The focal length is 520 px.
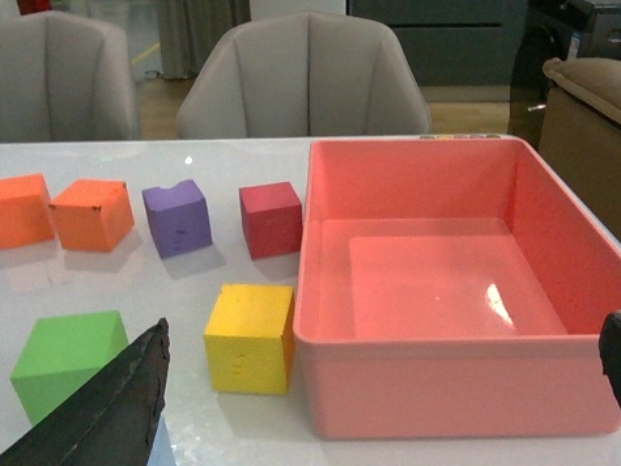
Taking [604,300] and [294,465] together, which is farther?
[604,300]

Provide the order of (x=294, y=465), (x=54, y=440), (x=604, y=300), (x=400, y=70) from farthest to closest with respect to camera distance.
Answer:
(x=400, y=70), (x=604, y=300), (x=294, y=465), (x=54, y=440)

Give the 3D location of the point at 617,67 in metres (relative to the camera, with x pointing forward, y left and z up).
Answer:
(1.458, -0.888, 0.478)

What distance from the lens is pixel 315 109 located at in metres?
1.094

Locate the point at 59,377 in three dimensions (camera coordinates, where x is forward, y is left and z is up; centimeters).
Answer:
(36.3, 17.2, -9.9)

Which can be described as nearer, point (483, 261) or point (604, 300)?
point (604, 300)

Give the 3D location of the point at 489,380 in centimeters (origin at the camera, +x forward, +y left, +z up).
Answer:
(33.9, -11.7, -9.6)

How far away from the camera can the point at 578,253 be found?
45.0 cm

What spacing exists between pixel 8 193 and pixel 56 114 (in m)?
0.564

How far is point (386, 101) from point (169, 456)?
80.8 cm

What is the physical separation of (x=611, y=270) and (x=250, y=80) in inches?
32.71

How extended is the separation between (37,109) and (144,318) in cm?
78.7

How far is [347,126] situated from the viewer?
1087 mm

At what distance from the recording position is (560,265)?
1.585 feet

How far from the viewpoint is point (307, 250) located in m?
0.420

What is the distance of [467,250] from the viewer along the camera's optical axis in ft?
1.910

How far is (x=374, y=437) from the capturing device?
0.380 m

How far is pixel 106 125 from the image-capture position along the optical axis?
39.79 inches

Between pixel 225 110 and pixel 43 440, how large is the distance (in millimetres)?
1014

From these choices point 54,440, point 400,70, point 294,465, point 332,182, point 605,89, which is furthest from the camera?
point 605,89

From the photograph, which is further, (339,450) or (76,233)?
(76,233)

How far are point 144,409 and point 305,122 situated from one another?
3.476ft

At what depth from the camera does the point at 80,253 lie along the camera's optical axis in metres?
0.602
